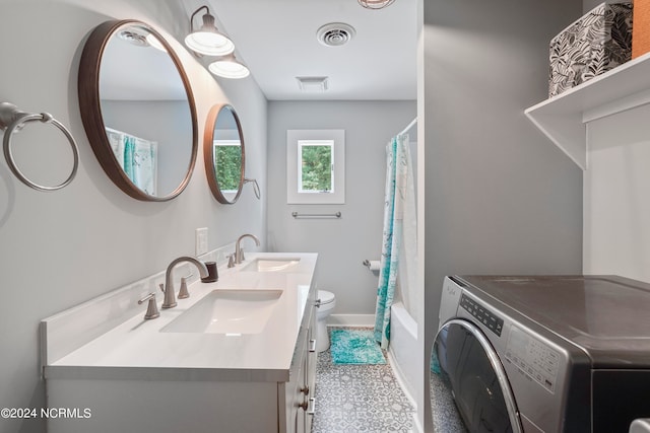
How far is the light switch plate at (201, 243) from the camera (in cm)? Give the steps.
Opposite edges: (202, 227), (201, 254)
Physical size ~ 13.6 cm
Size in pixels = sqrt((202 - 201)**2 + (254 - 227)**2) = 27 px
Focal length ~ 280 px
Distance = focal length * physical size / size in pixels = 280 * 13.6 / 27 = 141.0 cm
